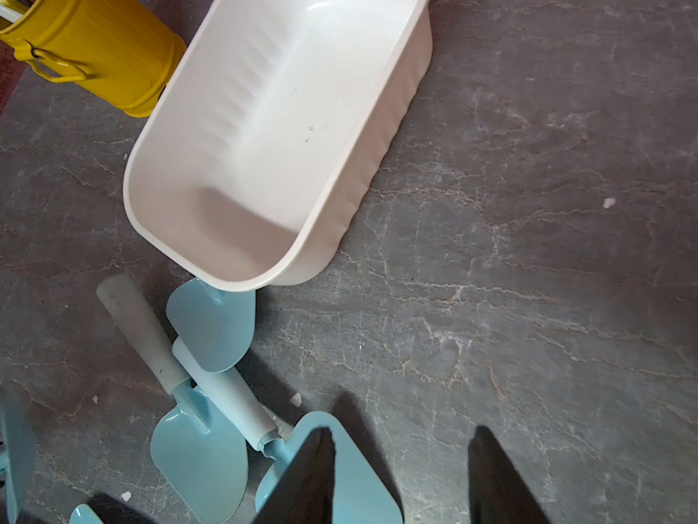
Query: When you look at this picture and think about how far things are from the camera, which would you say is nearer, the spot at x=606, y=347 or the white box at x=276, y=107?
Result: the spot at x=606, y=347
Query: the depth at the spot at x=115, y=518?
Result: around 31.9 cm
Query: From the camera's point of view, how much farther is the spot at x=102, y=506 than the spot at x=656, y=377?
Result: around 14.0 cm
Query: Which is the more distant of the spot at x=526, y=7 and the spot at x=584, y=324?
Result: the spot at x=526, y=7
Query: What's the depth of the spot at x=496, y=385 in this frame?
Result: around 21.9 cm
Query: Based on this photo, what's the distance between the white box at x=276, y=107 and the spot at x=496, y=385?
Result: around 27.3 cm
